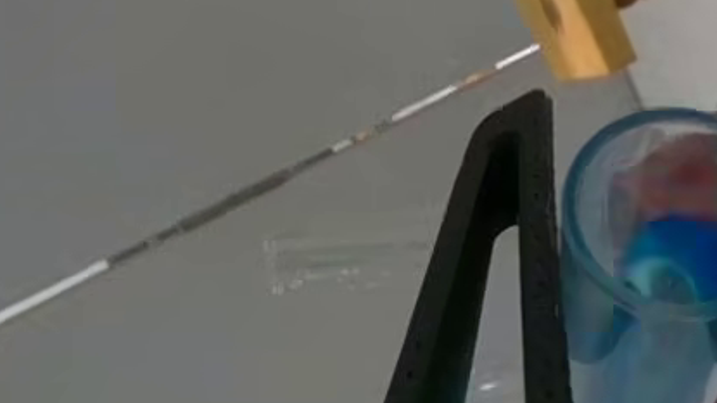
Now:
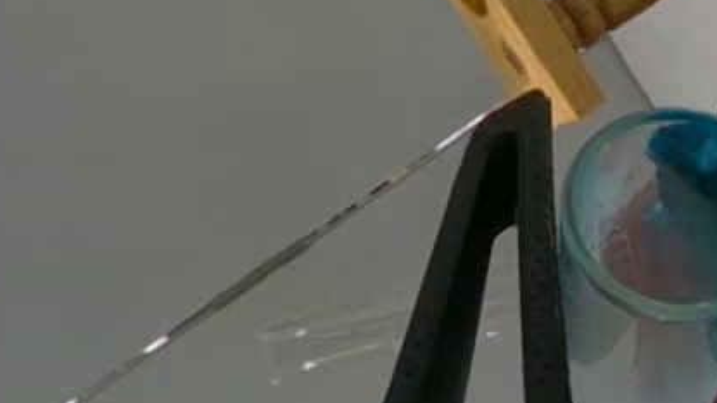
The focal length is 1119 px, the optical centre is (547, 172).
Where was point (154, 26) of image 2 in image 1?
out of view
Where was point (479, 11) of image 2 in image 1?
out of view
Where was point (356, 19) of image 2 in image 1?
out of view
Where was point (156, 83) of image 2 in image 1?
out of view
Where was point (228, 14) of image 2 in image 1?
out of view
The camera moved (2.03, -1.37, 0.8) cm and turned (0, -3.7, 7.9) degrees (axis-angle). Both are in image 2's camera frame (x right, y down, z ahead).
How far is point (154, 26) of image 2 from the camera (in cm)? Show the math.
In image 1: out of view, so can't triangulate
Depth by eye ≈ 43.1 cm
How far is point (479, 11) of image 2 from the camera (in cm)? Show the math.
In image 1: out of view, so can't triangulate
Depth by eye ≈ 26.1 cm
